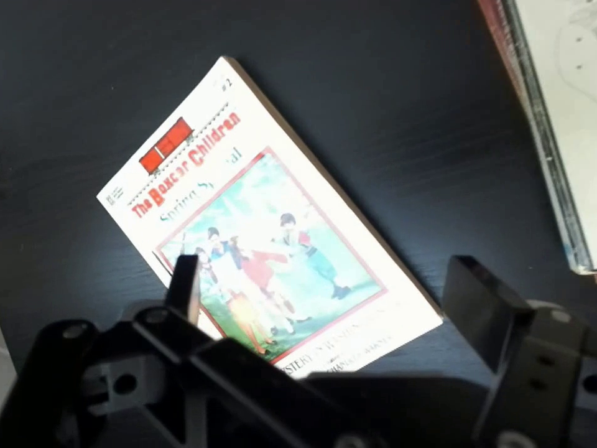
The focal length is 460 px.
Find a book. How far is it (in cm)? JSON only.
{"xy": [262, 229], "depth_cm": 27.9}
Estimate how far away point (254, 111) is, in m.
0.265
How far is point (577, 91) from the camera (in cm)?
19.6
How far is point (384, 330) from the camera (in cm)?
26.6
